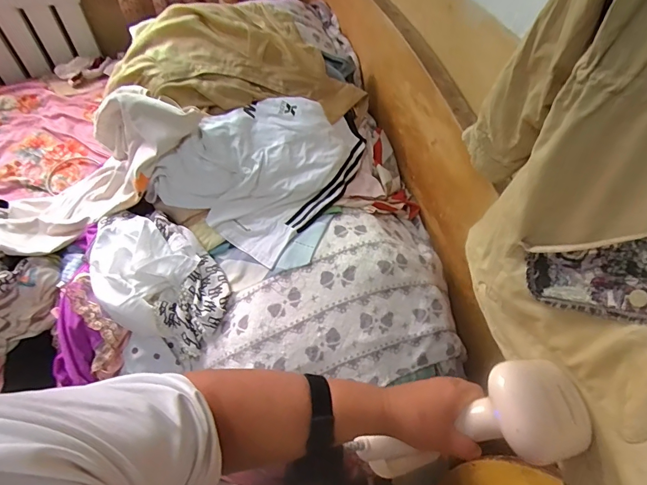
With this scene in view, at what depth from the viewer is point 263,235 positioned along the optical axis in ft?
2.567

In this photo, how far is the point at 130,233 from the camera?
2.495 feet

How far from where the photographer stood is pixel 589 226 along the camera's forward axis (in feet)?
1.318

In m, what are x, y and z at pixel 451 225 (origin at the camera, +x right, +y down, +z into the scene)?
(0.271, -0.035, 0.827)

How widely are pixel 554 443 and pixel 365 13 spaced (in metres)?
0.968

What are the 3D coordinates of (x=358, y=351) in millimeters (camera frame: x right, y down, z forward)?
(62, 193, 690)

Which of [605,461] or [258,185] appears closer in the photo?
[605,461]

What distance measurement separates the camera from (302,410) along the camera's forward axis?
381mm

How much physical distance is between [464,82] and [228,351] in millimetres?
662

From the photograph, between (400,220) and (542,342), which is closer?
(542,342)

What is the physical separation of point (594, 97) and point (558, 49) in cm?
7.3

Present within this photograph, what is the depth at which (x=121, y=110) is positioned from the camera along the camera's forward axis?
0.763m

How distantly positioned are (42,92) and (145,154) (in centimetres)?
45.9

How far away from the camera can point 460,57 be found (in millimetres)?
717

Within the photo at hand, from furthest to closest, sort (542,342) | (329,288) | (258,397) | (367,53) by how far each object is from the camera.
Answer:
(367,53) → (329,288) → (542,342) → (258,397)

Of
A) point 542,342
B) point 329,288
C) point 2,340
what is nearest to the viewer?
point 542,342

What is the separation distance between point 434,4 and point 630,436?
76.1 centimetres

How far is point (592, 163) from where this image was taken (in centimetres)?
37.5

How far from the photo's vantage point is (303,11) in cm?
103.8

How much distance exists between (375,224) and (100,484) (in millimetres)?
649

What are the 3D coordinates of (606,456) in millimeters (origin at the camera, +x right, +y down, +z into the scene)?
(280, 213, 387)

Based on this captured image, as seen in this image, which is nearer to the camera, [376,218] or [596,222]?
[596,222]

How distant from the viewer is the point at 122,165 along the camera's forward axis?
83.4 cm
